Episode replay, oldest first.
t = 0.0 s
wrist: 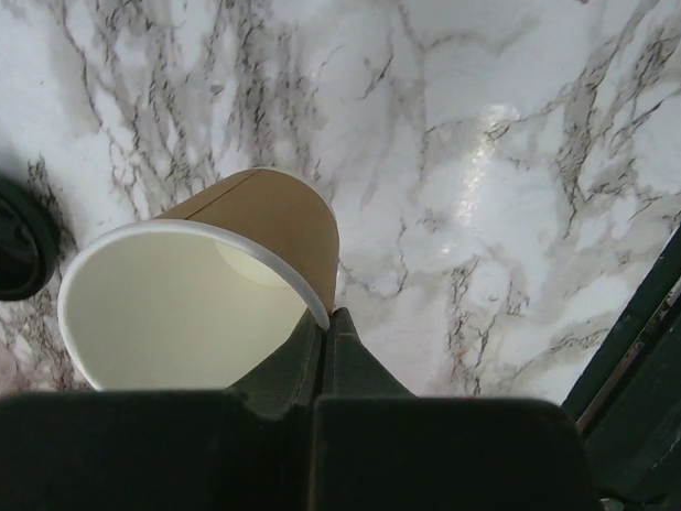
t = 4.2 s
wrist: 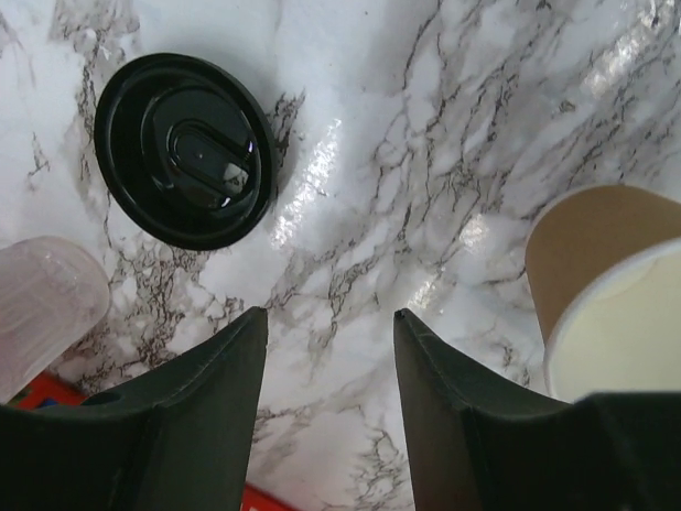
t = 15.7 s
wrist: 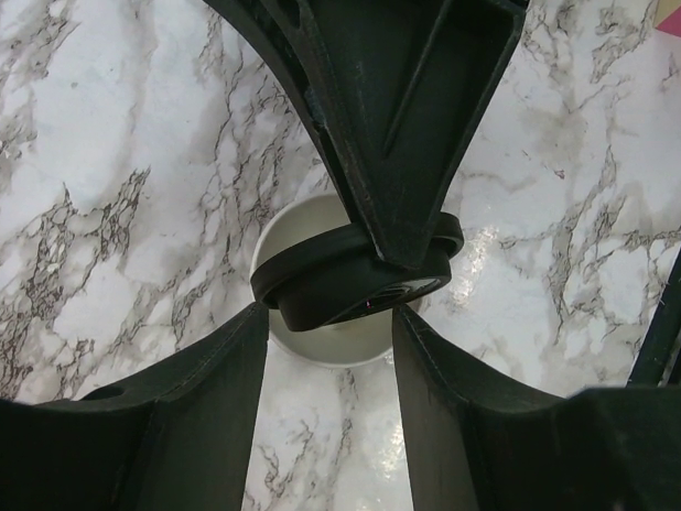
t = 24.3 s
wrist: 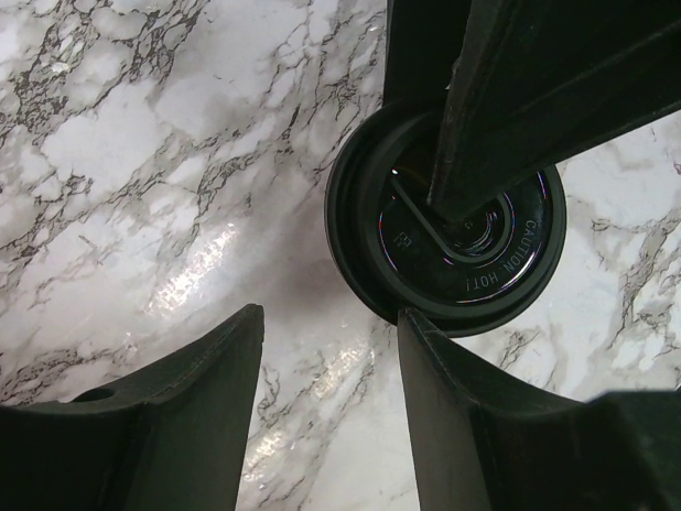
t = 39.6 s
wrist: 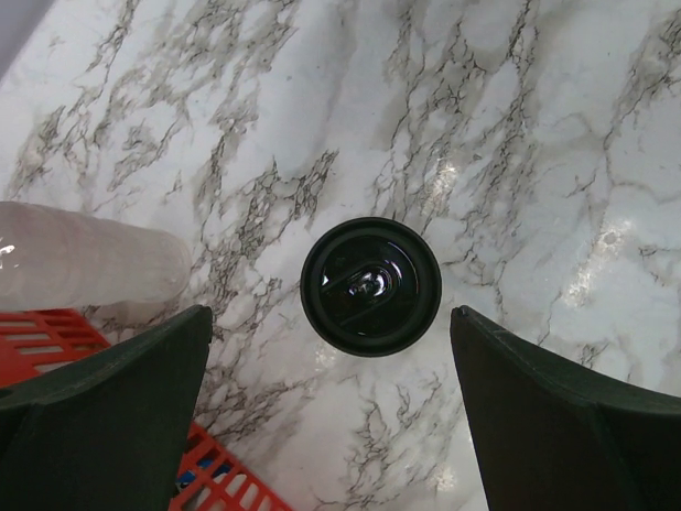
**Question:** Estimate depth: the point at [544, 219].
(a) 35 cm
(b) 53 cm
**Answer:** (a) 35 cm

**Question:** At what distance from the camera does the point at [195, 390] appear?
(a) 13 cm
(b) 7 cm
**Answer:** (a) 13 cm

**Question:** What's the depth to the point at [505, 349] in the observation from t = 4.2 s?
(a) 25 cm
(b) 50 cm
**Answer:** (a) 25 cm

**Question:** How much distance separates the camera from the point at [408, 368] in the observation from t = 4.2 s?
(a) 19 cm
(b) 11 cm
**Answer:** (b) 11 cm

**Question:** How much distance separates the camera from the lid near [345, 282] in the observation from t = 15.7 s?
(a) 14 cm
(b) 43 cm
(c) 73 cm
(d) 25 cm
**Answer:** (a) 14 cm

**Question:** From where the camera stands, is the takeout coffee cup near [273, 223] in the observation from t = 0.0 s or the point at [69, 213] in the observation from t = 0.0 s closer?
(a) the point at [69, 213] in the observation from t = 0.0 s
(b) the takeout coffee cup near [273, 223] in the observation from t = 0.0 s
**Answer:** (b) the takeout coffee cup near [273, 223] in the observation from t = 0.0 s

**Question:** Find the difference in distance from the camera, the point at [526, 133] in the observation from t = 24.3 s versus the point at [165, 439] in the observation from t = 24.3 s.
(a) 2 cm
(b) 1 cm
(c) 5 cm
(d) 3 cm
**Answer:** (c) 5 cm

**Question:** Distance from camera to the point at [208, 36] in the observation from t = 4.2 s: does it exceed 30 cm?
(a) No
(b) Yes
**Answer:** (a) No

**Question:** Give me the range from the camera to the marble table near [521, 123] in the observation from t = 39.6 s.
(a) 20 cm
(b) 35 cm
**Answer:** (b) 35 cm

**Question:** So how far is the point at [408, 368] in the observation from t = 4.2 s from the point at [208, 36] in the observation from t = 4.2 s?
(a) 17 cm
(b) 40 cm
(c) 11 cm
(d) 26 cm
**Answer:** (a) 17 cm

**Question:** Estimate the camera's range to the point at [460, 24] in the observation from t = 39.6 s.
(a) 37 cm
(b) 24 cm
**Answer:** (a) 37 cm

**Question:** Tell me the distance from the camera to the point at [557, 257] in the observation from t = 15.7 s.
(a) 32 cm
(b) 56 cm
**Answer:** (a) 32 cm

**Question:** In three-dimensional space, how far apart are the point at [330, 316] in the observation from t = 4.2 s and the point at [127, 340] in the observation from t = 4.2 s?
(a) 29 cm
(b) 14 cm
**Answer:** (b) 14 cm

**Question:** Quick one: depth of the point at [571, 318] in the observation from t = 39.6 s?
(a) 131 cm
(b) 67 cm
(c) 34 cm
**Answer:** (c) 34 cm

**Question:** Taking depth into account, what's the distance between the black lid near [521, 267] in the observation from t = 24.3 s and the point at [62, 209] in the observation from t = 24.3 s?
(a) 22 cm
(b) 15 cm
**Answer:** (a) 22 cm

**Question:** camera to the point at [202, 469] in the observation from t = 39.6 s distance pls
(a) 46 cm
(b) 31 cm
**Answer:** (b) 31 cm

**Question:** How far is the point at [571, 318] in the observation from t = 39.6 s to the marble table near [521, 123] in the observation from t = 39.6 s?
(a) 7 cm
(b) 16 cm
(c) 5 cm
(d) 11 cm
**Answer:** (b) 16 cm

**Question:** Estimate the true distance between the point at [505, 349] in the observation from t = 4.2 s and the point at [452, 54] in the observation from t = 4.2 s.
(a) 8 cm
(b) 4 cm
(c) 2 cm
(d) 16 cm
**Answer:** (d) 16 cm

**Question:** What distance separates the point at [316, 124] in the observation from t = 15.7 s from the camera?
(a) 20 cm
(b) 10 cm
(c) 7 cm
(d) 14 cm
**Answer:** (d) 14 cm

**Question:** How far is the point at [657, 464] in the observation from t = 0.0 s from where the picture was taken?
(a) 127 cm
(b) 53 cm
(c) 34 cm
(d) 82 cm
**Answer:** (c) 34 cm

